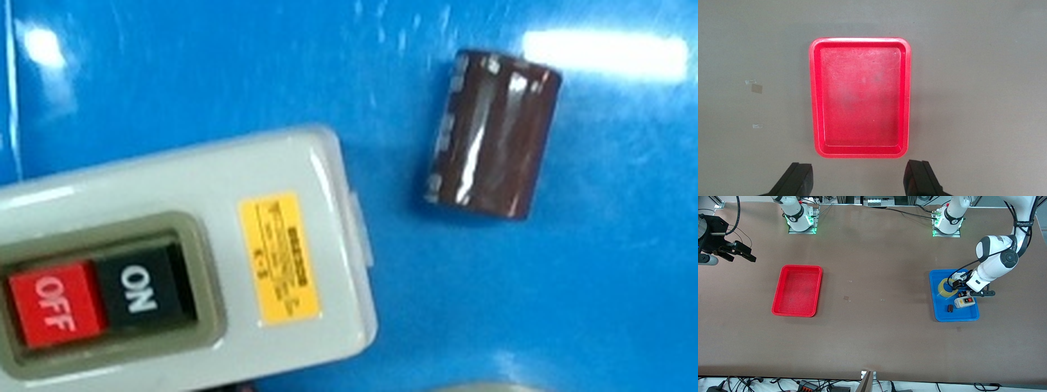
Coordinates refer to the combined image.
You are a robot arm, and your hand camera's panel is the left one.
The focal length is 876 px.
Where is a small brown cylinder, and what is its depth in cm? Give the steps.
Pixel: (491, 134)
Edge pixels: (474, 213), (511, 58)
Span in the image = sqrt((511 - 474)^2 + (213 - 58)^2) = 159 px
Real span: about 4.2 cm
Depth = focal length * real span / span in the image = 876 * 4.2 / 159 = 23.1 cm
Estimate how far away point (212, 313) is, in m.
0.207
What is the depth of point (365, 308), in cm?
21.7
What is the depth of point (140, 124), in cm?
25.2
